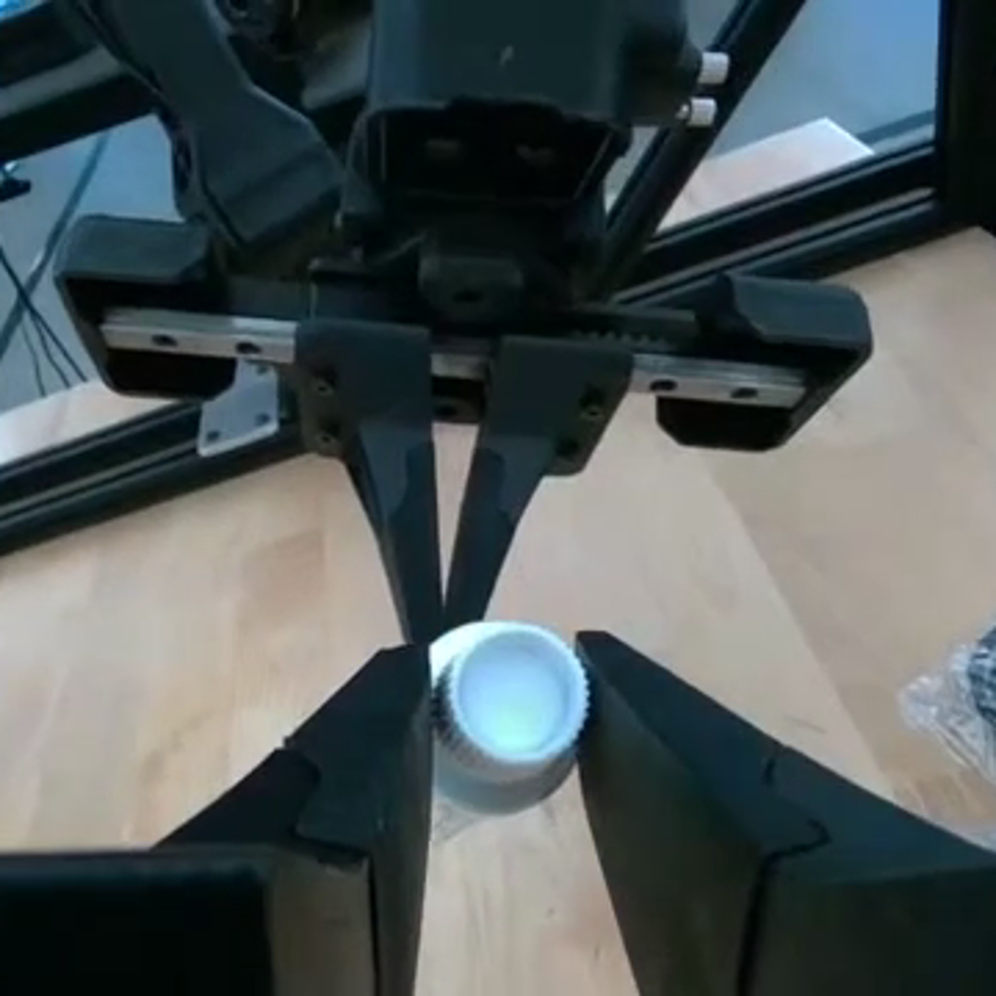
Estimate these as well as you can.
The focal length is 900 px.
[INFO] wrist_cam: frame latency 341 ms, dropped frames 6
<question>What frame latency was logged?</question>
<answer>The logged frame latency was 341 ms.</answer>
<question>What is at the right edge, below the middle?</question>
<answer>It is something dark in crinkled clear plastic.</answer>
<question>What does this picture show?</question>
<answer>Two black robot grippers meet above a light wooden table, with a white bottle with a ridged cap held between the nearer one's fingers.</answer>
